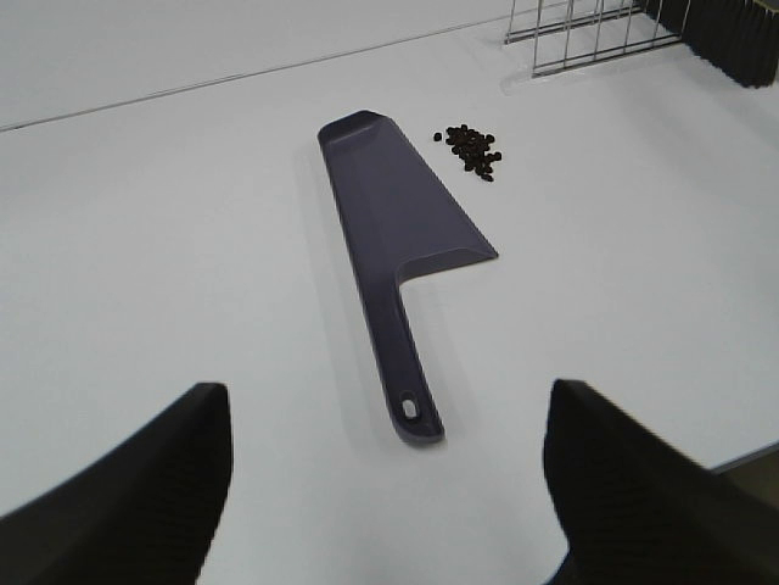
Distance between end-effector fingertips and the dustpan at pixel (396, 233)? [cm] Use a full sentence.

Distance from the claw tips to the dustpan at pixel (396, 233) is estimated at 39.1cm.

